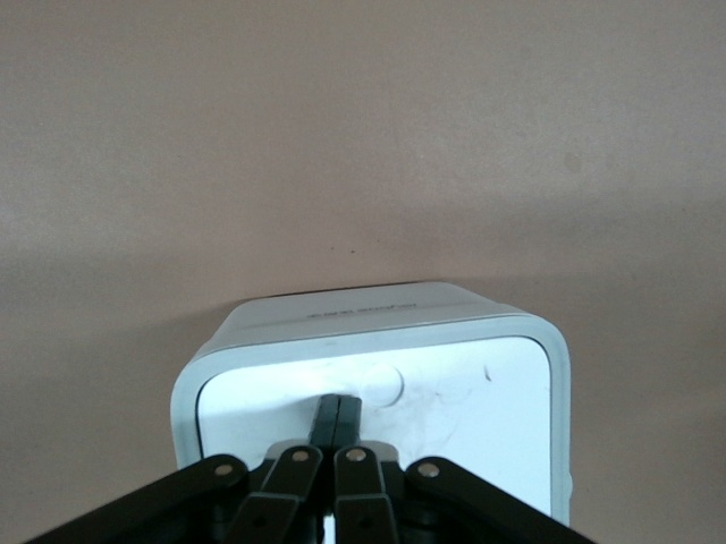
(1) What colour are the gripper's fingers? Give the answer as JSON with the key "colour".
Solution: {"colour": "black"}
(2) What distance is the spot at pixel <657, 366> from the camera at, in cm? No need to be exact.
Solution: Approx. 31 centimetres.
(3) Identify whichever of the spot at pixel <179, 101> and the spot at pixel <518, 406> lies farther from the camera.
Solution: The spot at pixel <179, 101>.
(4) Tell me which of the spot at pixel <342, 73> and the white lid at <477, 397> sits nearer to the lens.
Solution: The white lid at <477, 397>.
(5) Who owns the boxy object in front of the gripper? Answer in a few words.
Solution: Can't tell from the photo.
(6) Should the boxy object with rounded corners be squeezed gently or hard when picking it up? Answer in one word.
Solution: Gently
